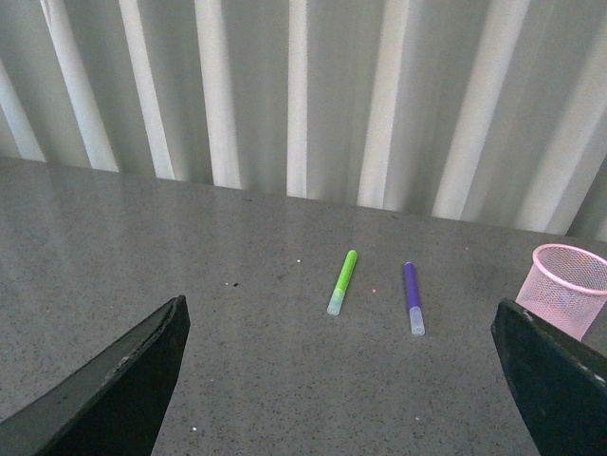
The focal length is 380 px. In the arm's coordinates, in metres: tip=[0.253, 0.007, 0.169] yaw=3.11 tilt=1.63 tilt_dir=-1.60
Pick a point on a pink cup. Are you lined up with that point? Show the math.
Pink cup: at (566, 290)
Spot straight below the gripper: below the picture
Offset right in the picture ≈ 0.281 m
Offset up in the picture ≈ 0.255 m
Picture right, in the arm's axes = (cos(yaw), sin(yaw)) = (cos(3.11), sin(3.11)) = (-1.000, 0.032)
Picture up, in the arm's axes = (-sin(yaw), cos(yaw)) = (-0.032, -1.000)
Move = offset right × picture right + offset up × picture up = 0.281 × (-1.000, 0.032) + 0.255 × (-0.032, -1.000) = (-0.289, -0.246) m
New position = tip + move = (0.253, 0.007) + (-0.289, -0.246) = (-0.036, -0.239) m
Distance to move = √((-0.289)² + (-0.246)²) = 0.380 m
Lined up (within 0.02 m)? 0.380 ≥ 0.02, so no
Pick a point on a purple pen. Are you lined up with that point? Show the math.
Purple pen: at (413, 297)
Spot straight below the gripper: below the picture
Offset right in the picture ≈ 0.143 m
Offset up in the picture ≈ 0.328 m
Picture right, in the arm's axes = (cos(yaw), sin(yaw)) = (cos(3.11), sin(3.11)) = (-1.000, 0.032)
Picture up, in the arm's axes = (-sin(yaw), cos(yaw)) = (-0.032, -1.000)
Move = offset right × picture right + offset up × picture up = 0.143 × (-1.000, 0.032) + 0.328 × (-0.032, -1.000) = (-0.153, -0.323) m
New position = tip + move = (0.253, 0.007) + (-0.153, -0.323) = (0.100, -0.316) m
Distance to move = √((-0.153)² + (-0.323)²) = 0.357 m
Lined up (within 0.02 m)? 0.357 ≥ 0.02, so no
